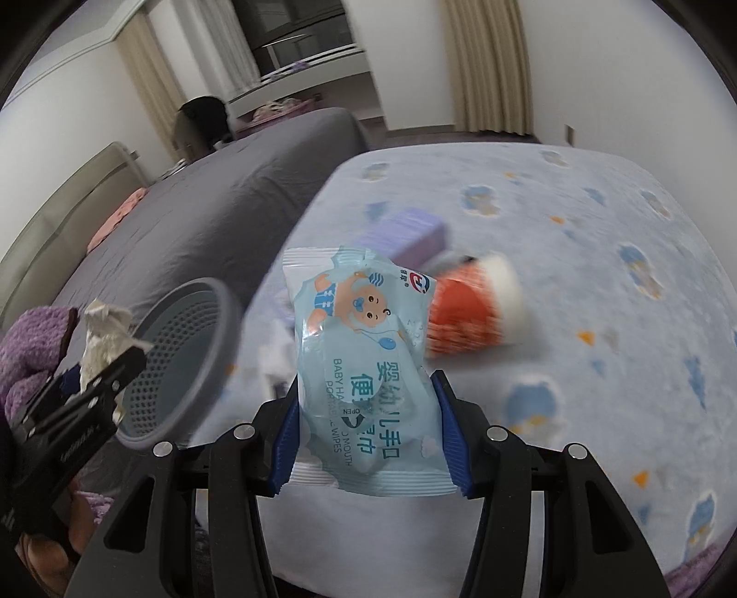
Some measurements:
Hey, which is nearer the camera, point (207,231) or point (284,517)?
Point (284,517)

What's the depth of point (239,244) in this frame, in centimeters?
Around 60.3 cm

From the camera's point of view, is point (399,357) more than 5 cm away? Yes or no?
Yes

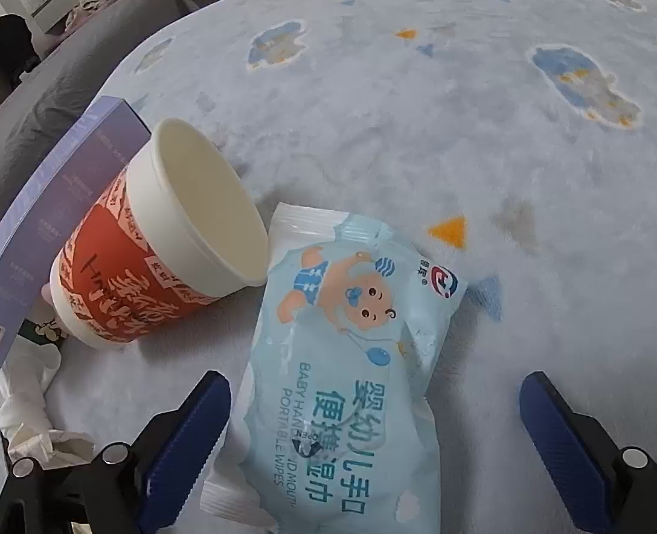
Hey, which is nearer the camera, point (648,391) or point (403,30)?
Point (648,391)

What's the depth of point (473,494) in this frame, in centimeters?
Around 9.3 cm

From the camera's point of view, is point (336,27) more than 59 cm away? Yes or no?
No

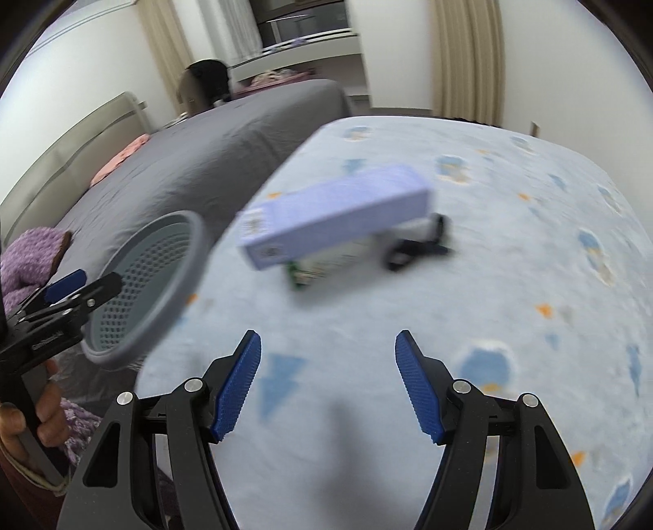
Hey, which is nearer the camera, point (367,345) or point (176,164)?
Point (367,345)

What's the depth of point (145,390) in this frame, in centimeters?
Around 17.8 cm

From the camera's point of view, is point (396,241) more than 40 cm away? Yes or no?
No

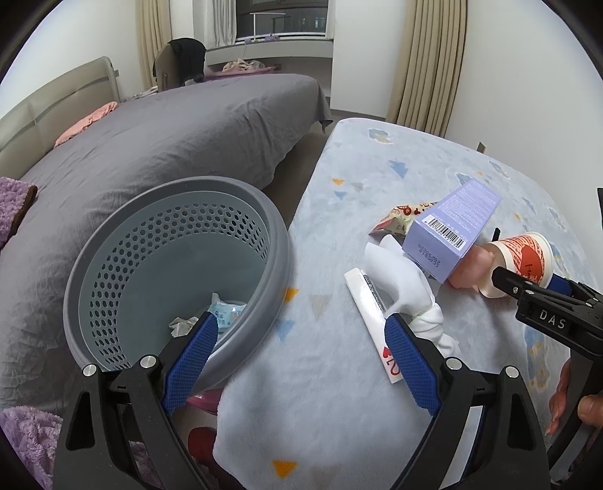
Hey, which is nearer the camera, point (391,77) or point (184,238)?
Point (184,238)

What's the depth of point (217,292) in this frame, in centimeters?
Around 41.8 cm

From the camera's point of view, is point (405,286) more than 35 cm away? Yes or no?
No

